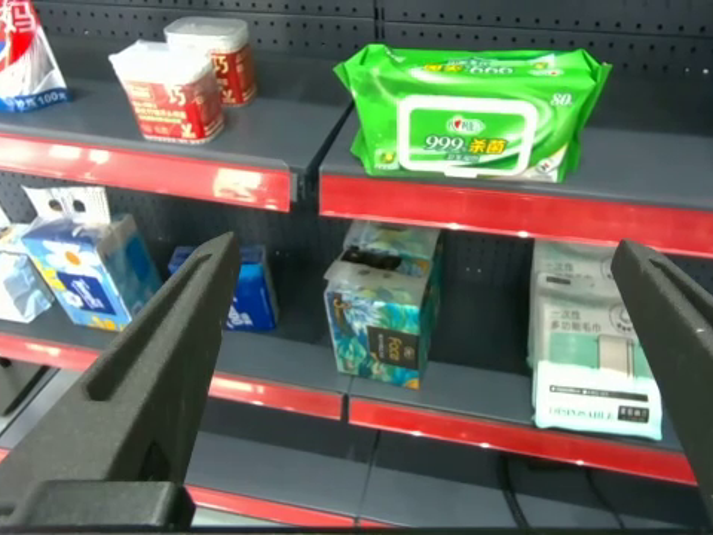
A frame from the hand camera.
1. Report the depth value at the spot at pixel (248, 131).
about 53.3 cm
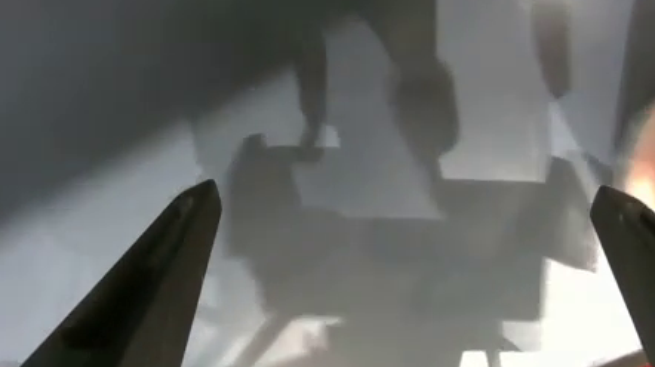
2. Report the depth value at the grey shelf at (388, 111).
about 16.4 cm
